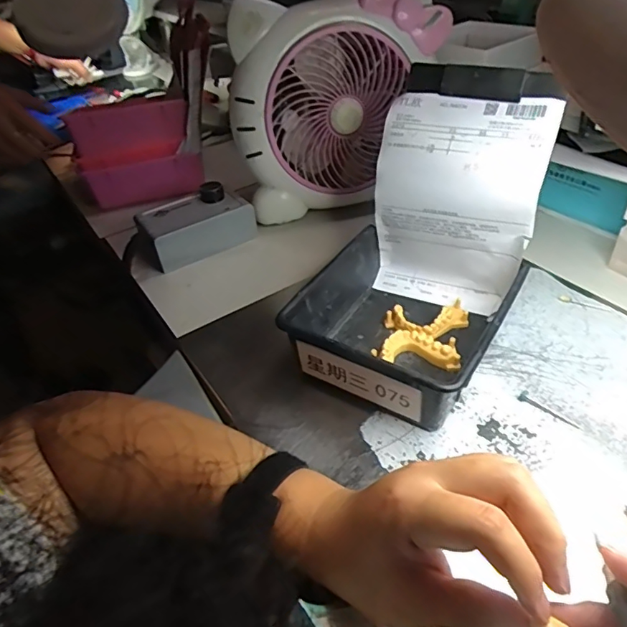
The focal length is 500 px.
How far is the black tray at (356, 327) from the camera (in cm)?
44.4
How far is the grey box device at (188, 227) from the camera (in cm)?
62.3
